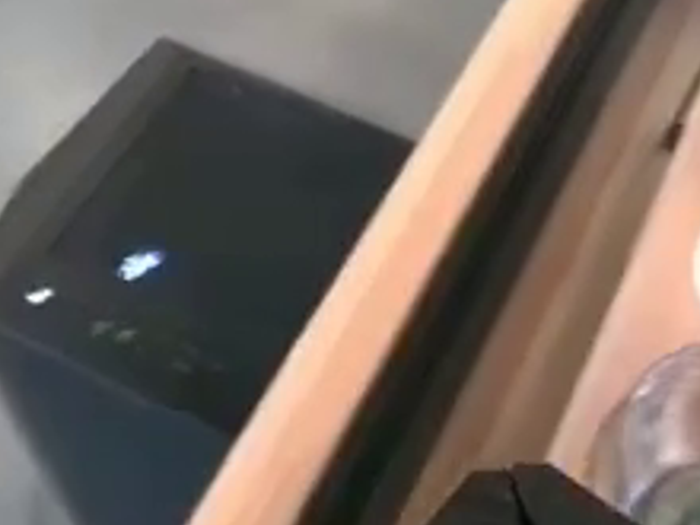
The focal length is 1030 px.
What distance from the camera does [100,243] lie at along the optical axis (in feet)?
1.828

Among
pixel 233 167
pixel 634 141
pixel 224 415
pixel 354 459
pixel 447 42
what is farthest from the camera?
pixel 447 42

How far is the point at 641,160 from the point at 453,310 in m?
0.075

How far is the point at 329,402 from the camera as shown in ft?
0.757

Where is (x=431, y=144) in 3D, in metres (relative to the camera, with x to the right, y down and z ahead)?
(0.022, -0.031, 0.279)

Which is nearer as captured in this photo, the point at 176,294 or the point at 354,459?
the point at 354,459

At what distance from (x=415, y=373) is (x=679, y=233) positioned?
6.8 centimetres

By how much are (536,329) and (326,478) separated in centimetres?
6.5

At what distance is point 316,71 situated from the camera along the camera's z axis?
1289 mm

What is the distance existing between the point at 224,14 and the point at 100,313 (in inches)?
34.32

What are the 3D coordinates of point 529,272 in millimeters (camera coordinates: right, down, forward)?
(44, 3, 251)

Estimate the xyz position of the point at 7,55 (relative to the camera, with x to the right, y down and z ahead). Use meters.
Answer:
(-0.411, -0.247, 1.285)

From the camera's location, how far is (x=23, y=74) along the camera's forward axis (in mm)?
1270

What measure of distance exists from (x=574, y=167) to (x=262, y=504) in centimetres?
11.9

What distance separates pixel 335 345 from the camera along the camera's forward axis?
0.796 feet

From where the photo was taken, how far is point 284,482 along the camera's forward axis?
221 mm

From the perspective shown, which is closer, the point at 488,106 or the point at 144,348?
the point at 488,106

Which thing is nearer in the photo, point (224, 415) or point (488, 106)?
point (488, 106)

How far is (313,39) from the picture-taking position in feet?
4.321

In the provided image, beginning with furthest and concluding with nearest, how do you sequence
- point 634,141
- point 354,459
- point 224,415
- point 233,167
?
point 233,167 → point 224,415 → point 634,141 → point 354,459

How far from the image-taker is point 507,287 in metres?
0.245

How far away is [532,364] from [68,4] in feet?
3.978

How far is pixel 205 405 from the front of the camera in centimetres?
50.9
